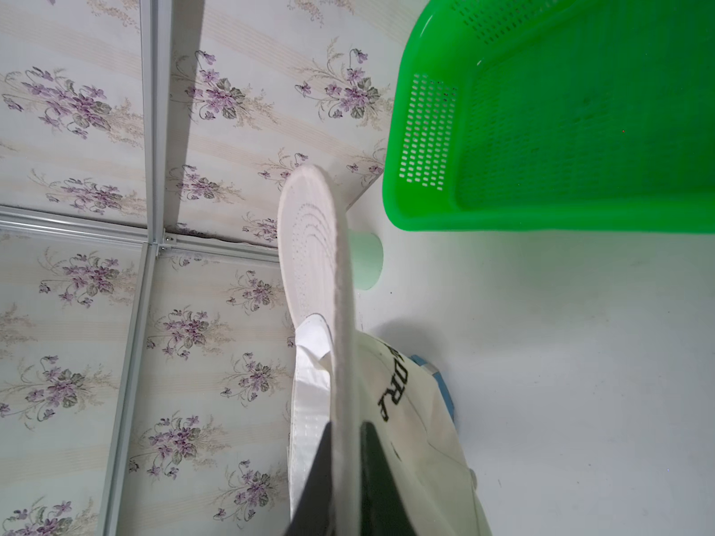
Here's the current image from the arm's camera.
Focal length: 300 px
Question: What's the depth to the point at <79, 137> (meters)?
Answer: 0.487 m

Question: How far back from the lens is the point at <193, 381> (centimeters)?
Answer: 70.1 cm

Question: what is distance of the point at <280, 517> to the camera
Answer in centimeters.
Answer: 70.8 cm

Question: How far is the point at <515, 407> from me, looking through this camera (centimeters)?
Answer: 33.1 cm

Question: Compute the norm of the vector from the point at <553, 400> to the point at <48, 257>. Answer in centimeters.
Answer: 92.7 cm

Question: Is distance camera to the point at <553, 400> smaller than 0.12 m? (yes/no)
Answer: No

